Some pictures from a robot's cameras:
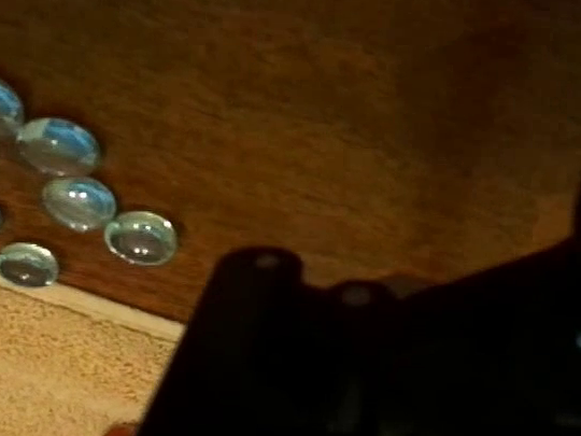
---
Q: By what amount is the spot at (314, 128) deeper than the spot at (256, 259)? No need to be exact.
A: 8 centimeters farther.
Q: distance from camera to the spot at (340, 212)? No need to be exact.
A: Looks like 23 centimeters.
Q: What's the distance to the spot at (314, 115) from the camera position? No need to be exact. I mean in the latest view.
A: Approximately 21 centimeters.
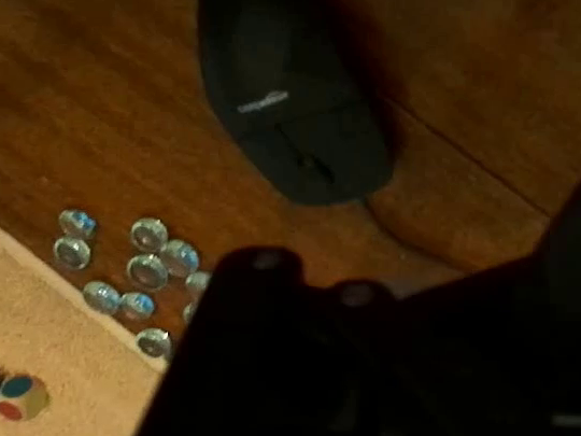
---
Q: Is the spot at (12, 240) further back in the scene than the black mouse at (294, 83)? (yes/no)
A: yes
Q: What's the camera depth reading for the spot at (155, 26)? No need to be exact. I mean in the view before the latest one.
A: The depth is 19 centimeters.
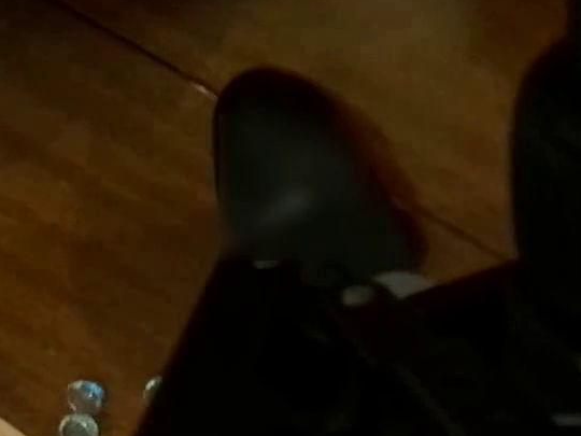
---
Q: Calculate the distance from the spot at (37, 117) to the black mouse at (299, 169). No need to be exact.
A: 13 centimeters or so.
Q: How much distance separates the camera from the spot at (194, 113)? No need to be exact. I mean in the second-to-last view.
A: 34 centimeters, roughly.
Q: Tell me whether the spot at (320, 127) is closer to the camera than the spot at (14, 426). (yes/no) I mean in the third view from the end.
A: yes
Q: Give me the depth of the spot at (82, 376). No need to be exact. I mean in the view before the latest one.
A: 48 centimeters, roughly.
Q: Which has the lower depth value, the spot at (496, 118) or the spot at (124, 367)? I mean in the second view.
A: The spot at (496, 118) is nearer the lens.
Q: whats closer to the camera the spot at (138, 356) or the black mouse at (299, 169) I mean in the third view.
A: I'd say the black mouse at (299, 169).
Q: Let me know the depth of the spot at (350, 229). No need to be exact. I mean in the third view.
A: It's roughly 29 centimeters from the lens.
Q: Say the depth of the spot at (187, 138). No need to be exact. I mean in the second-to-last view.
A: It's 35 centimeters away.
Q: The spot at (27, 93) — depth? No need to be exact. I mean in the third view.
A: About 34 centimeters from the camera.
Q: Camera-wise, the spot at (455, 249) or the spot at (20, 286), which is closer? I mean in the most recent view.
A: It's the spot at (455, 249).
